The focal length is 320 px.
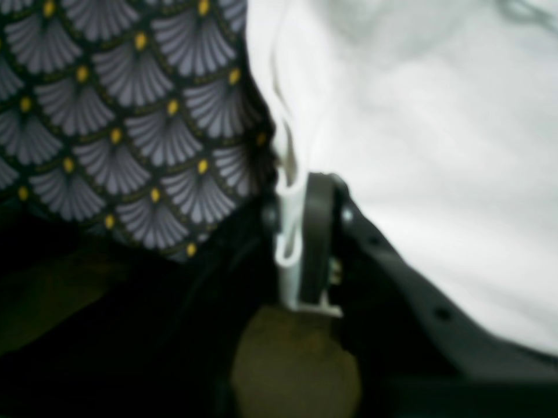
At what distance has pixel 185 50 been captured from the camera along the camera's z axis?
130 millimetres

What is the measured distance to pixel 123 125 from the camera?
140 mm

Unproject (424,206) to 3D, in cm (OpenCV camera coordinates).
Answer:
(6.0, -0.1, 12.8)

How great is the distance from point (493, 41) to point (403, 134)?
46 millimetres

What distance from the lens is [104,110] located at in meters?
0.14

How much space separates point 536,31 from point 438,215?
76 millimetres

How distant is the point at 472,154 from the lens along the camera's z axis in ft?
0.40

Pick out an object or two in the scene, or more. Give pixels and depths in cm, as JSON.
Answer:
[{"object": "patterned cloth", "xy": [65, 116], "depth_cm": 14.1}]

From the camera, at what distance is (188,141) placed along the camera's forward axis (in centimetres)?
13.8

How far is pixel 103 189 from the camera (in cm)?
14.7

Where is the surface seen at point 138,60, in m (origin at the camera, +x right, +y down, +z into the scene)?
(-0.057, -0.061, 0.132)

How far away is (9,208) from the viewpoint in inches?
6.02

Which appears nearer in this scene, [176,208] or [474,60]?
[474,60]

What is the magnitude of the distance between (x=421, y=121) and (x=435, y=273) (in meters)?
0.06

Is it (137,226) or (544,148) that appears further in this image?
(137,226)

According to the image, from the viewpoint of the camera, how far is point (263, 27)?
11.9 centimetres

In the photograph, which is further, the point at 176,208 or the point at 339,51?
the point at 176,208

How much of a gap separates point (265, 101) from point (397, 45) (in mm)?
54
